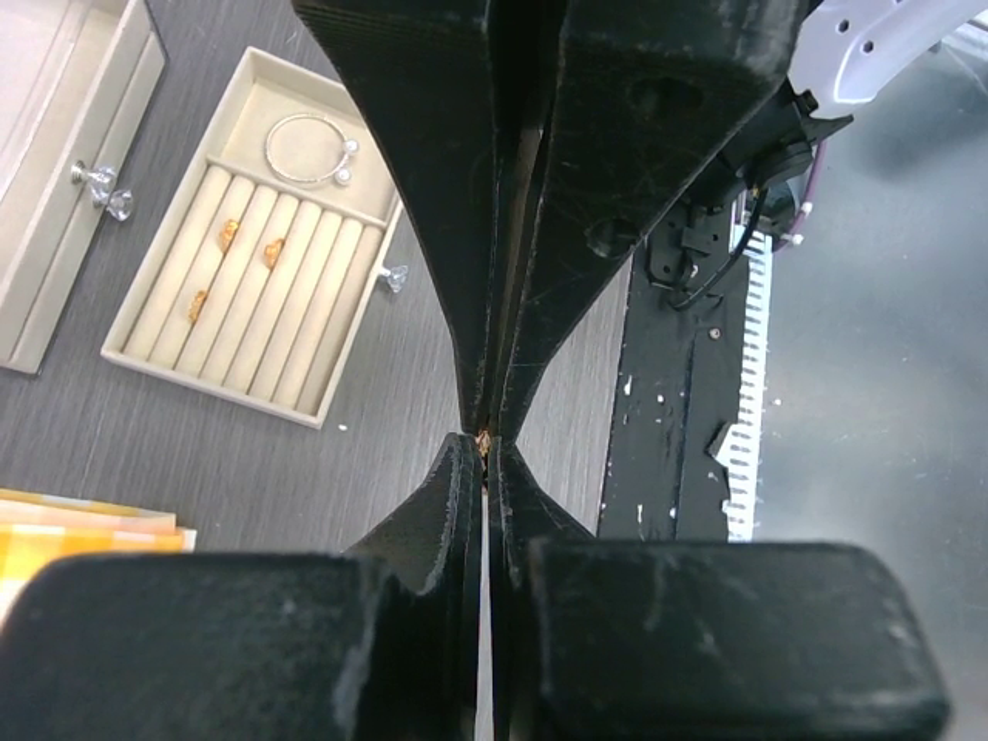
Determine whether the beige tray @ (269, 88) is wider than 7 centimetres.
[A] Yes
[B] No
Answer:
[A] Yes
